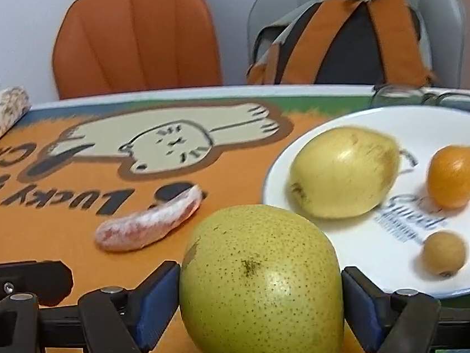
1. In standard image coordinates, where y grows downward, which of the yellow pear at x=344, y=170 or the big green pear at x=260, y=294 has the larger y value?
The big green pear.
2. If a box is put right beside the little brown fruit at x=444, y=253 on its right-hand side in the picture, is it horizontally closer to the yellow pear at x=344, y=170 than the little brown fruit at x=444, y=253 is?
No.
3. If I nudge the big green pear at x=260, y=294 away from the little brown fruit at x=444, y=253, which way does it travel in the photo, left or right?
Left.
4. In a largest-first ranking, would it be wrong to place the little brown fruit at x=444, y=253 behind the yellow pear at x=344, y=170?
No.
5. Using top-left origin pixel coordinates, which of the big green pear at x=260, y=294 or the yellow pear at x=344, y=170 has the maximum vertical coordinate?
The big green pear.
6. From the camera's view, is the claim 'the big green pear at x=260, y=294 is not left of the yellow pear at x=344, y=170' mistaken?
Yes.
